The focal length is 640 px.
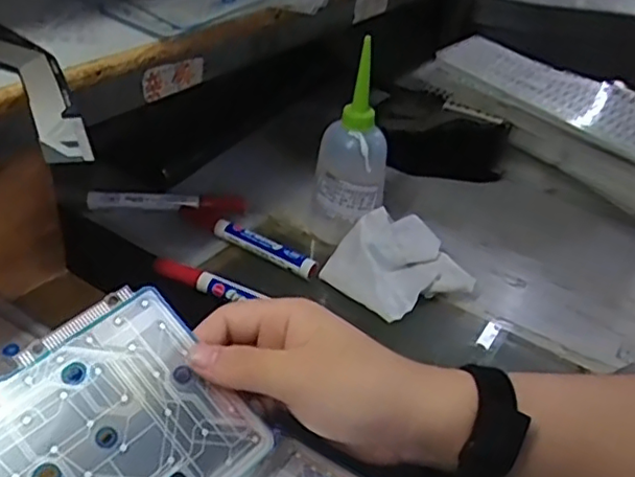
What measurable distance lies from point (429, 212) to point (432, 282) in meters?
0.198

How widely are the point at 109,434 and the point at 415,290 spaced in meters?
0.291

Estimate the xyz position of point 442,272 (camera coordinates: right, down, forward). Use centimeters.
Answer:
(10.6, 2.9, 54.5)

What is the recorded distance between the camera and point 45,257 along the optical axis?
48.0 centimetres

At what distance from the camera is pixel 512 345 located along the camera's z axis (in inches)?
19.96

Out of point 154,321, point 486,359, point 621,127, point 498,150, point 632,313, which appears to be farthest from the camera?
point 498,150

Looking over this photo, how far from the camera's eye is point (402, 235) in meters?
0.572

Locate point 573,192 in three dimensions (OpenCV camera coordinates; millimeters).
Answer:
(269, -48, 673)

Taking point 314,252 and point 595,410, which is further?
point 314,252

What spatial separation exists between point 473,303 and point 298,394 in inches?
10.66

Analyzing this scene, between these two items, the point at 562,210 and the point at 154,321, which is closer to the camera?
the point at 154,321

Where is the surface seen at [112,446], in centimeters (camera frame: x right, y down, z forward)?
(-9.8, 9.9, 30.6)

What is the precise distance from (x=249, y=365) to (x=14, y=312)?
204 mm

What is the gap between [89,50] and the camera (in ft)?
1.168

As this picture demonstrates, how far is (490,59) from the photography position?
0.725m

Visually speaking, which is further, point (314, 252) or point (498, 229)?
point (498, 229)

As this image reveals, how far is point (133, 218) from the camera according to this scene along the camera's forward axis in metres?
0.582

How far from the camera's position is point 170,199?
0.601 m

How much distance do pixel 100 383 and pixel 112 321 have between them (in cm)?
3.3

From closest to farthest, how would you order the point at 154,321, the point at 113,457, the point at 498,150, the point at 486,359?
the point at 113,457, the point at 154,321, the point at 486,359, the point at 498,150

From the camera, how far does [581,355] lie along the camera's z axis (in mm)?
506

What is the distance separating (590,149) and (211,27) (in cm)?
40.2

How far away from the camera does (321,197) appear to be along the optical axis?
57.2cm
